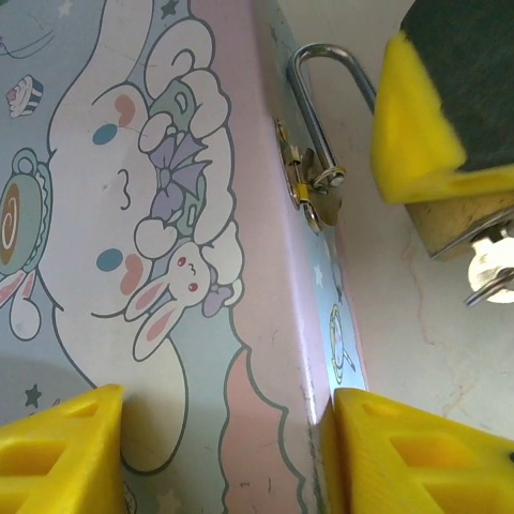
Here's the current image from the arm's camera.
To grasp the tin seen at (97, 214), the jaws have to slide left.
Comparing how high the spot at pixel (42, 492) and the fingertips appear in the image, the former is lower.
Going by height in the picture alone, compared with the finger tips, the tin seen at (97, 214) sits higher.
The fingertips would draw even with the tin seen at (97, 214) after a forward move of 3.0 cm.
